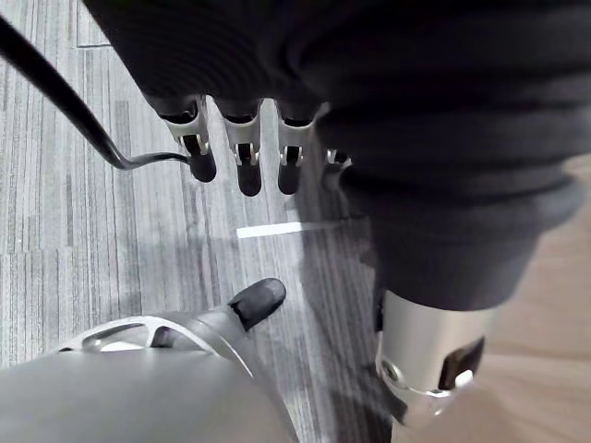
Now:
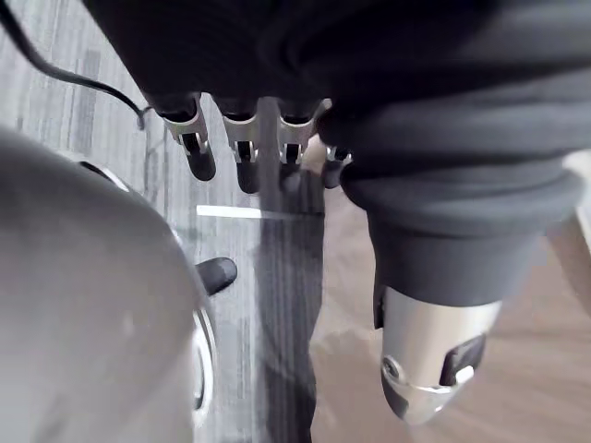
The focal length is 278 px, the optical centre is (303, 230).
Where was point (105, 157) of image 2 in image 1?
[146, 197]
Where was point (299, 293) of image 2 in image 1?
[352, 304]
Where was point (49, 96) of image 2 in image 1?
[88, 148]
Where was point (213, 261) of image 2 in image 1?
[260, 284]
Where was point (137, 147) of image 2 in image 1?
[173, 183]
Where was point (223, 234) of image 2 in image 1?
[266, 253]
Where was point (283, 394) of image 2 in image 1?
[352, 410]
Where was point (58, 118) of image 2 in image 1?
[100, 168]
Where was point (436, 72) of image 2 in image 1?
on the gripper
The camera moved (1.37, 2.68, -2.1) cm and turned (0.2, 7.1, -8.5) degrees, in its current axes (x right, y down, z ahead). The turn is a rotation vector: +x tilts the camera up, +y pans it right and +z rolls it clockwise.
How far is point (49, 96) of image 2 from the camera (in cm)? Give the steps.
In image 1: (88, 148)
Lens distortion: small
Without the rotation = (88, 148) rotated by (-0.2, -7.1, 8.5) degrees = (44, 103)
Parallax in y = 103 − 96 = 7 px, too small to triangulate
Estimated depth ≈ 57.9 cm
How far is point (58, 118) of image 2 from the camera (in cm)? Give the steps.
In image 1: (100, 168)
Lens distortion: small
Without the rotation = (100, 168) rotated by (-0.2, -7.1, 8.5) degrees = (55, 127)
Parallax in y = 127 − 118 = 9 px, too small to triangulate
Estimated depth ≈ 57.8 cm
